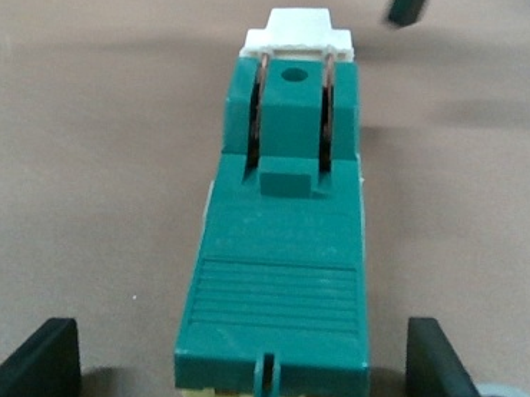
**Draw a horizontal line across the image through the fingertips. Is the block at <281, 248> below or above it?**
Above

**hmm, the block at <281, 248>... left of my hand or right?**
Right

